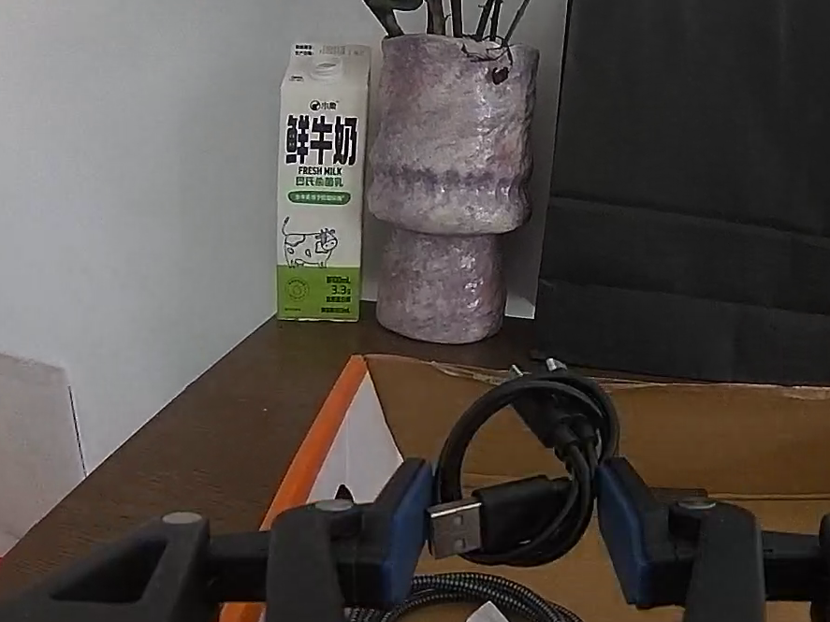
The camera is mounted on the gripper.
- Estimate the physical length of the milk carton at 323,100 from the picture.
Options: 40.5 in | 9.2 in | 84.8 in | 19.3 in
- 9.2 in
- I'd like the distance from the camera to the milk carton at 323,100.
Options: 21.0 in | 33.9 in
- 21.0 in
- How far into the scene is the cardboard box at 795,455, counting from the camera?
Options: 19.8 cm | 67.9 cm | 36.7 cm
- 36.7 cm
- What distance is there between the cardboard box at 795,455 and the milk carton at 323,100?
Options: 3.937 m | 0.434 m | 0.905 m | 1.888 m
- 0.434 m
